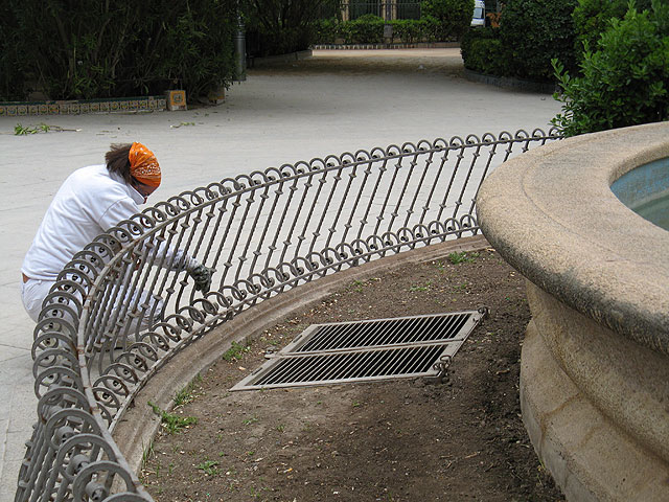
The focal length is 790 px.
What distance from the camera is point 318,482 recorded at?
3.22 m

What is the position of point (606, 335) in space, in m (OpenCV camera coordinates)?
(0.83, 0.26, 2.42)

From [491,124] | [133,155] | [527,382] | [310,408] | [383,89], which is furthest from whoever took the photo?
[383,89]

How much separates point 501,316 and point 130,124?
11440 mm

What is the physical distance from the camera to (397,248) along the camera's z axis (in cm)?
638

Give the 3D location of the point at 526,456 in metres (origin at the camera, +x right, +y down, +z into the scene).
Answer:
(0.79, 0.84, 3.25)

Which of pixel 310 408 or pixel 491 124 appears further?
pixel 491 124

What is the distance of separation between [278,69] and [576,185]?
24549 mm

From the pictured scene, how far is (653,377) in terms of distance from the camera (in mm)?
2252

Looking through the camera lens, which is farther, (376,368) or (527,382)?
(376,368)

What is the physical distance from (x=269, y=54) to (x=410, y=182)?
67.2 feet

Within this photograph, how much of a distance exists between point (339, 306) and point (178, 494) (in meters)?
2.31

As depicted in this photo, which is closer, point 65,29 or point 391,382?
point 391,382

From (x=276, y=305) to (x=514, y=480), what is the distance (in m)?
2.52

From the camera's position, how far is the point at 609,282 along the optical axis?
84.9 inches

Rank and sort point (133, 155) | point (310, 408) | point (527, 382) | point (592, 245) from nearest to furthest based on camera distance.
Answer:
point (592, 245) → point (527, 382) → point (310, 408) → point (133, 155)

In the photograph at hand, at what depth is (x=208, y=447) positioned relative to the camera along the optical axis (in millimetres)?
3596

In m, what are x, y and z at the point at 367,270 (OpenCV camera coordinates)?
(0.25, 0.14, 5.93)

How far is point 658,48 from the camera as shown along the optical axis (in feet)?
18.8

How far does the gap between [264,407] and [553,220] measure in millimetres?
1858

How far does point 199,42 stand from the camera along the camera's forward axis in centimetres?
1680

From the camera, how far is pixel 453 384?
3967 millimetres

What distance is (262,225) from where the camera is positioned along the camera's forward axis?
25.6ft
